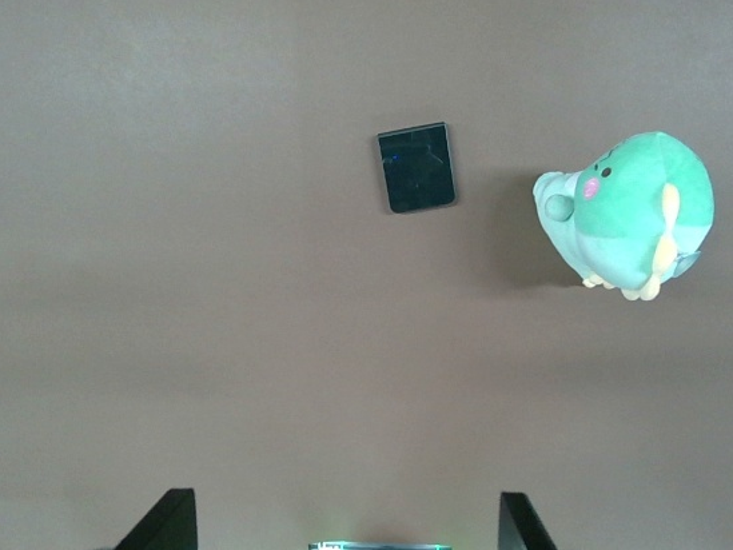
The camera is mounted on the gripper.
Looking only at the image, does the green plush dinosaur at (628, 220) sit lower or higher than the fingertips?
higher
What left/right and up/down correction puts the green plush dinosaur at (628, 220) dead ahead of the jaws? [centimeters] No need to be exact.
right 21; up 11
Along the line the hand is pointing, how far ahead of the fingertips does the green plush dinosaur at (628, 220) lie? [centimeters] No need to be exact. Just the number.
26
